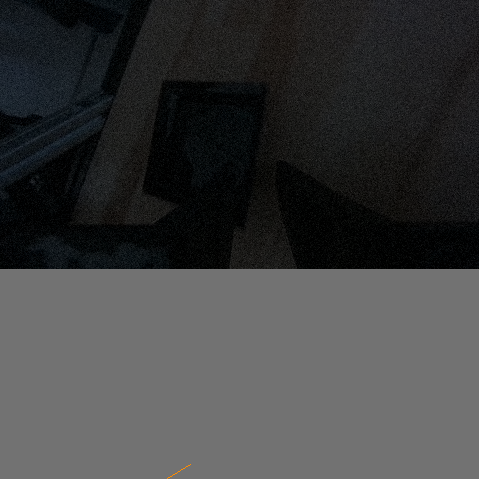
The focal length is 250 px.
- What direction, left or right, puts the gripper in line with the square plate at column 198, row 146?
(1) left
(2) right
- (1) left
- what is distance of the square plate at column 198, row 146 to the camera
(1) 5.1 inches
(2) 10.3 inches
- (1) 5.1 inches
